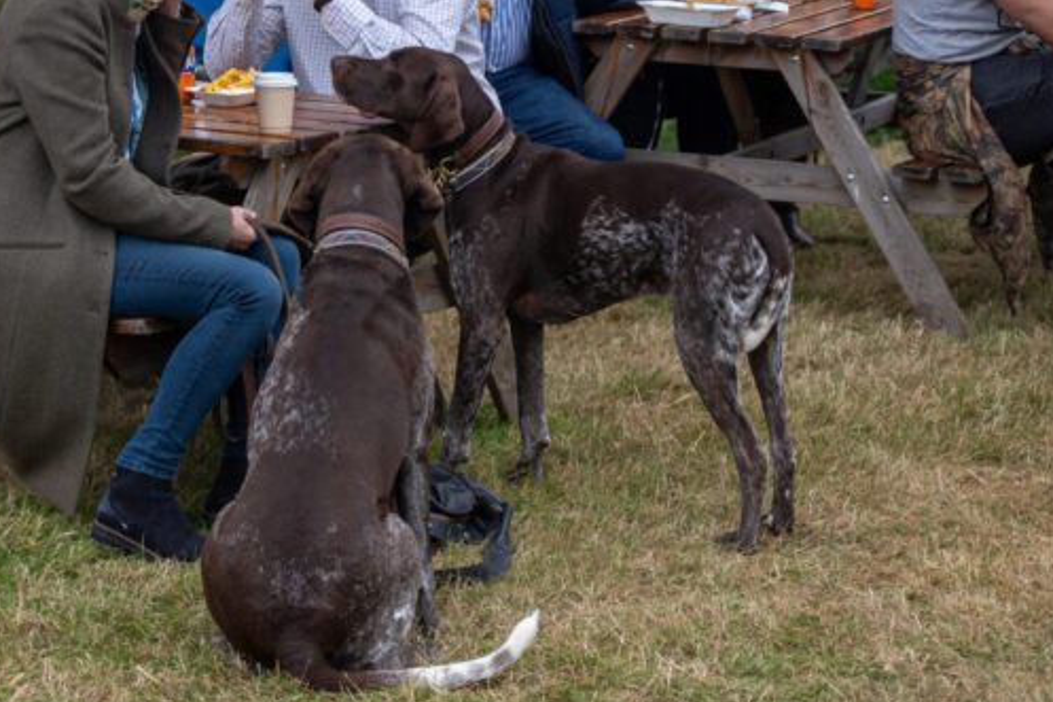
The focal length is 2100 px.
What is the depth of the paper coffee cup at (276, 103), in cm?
503.1
